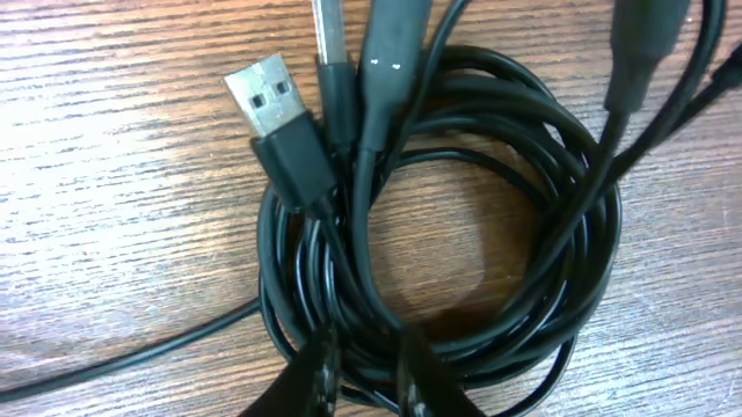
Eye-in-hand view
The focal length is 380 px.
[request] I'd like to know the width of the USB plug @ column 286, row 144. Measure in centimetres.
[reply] About 1.3 centimetres, judging by the image.
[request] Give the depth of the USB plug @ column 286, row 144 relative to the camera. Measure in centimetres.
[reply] It's roughly 7.5 centimetres from the lens.
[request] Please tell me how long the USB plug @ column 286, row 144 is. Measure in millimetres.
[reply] 35 millimetres or so.
